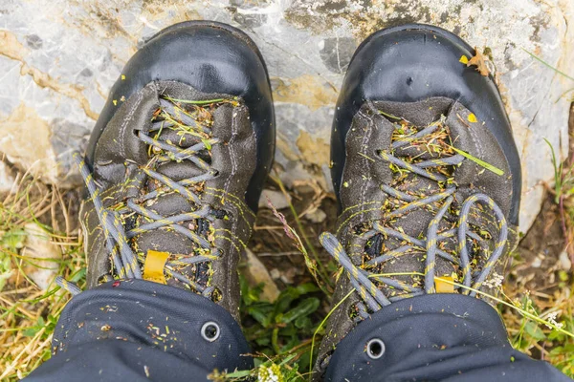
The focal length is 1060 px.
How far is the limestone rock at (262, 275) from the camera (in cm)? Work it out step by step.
Edge pixels: (245, 249), (278, 296)
Actual size ≈ 3.7 cm
Size in pixels = √((278 − 245)² + (296 − 249)²) = 57 px
Depth = focal length × actual size ÷ size in pixels = 1060 × 3.7 ÷ 57 = 68.8 cm
